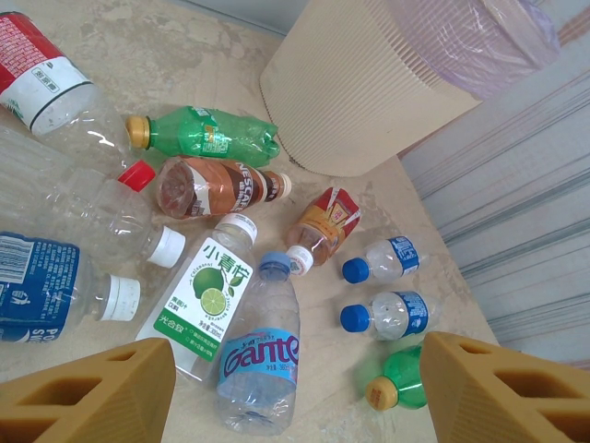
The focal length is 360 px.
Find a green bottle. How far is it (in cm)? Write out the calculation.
Pixel: (398, 387)
Edges: (392, 354), (396, 405)
Apparent size = √((396 - 392)² + (405 - 354)²) = 51 px
Actual size ≈ 5.5 cm
Depth = focal length · actual size / apparent size = 360 · 5.5 / 51 = 38.8 cm
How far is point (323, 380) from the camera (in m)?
0.373
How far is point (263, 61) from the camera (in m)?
0.590
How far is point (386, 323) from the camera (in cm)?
41.2
